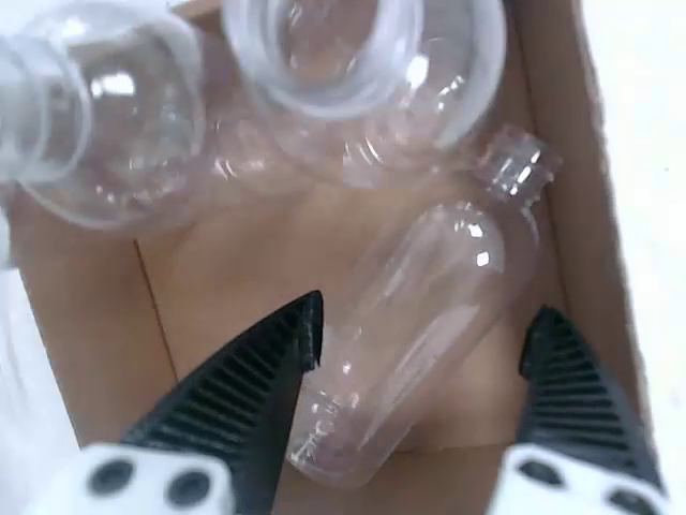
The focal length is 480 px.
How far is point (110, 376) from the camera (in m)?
0.162
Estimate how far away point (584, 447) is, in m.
0.082
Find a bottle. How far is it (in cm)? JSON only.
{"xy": [360, 392], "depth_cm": 17.6}
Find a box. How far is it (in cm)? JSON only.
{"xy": [132, 313], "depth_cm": 17.8}
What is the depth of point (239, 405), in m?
0.096
